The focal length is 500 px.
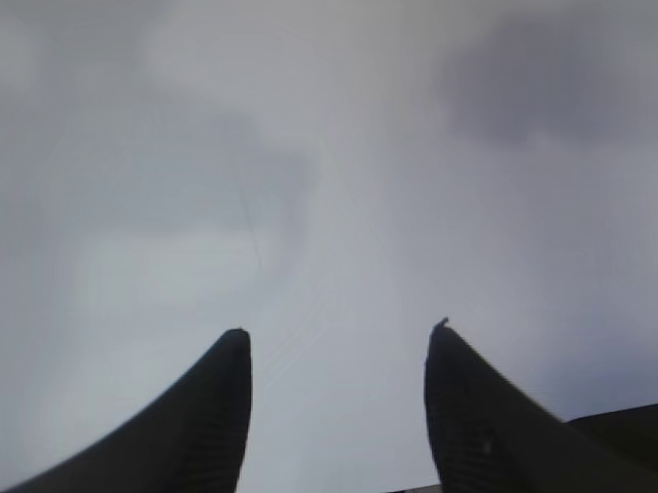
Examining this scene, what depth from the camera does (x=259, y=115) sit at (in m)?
0.277

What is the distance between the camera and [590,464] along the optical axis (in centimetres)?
6.8

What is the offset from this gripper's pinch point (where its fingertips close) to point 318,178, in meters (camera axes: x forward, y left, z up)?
(0.159, 0.008, 0.060)

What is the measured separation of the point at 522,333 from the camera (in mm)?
287

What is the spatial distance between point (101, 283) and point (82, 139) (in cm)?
8.1

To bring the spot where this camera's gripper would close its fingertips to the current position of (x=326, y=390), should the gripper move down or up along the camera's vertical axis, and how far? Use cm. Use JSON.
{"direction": "down", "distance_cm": 6.1}

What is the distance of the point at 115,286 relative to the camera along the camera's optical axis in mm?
288

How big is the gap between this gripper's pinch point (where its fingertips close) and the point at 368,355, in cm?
17.5

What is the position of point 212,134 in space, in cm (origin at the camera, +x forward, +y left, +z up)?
(27.9, 6.4, 5.3)

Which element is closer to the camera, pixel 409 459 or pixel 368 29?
pixel 368 29

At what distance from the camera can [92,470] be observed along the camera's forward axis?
2.59 inches

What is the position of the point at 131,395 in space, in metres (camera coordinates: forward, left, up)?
(0.294, 0.114, -0.096)

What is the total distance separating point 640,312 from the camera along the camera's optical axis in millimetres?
285

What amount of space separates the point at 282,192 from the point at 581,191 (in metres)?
0.164

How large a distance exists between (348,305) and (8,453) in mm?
218

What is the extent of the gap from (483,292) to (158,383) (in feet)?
0.631

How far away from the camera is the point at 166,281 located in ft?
0.941

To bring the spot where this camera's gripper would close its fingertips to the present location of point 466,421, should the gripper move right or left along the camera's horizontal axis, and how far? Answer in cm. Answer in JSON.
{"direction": "right", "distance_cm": 2.2}

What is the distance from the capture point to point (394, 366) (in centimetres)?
29.0

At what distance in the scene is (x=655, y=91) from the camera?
27.3cm

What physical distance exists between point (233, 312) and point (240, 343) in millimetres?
185

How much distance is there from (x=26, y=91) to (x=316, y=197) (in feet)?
0.552

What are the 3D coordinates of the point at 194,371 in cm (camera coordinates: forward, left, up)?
(9.6, 2.5, -2.7)
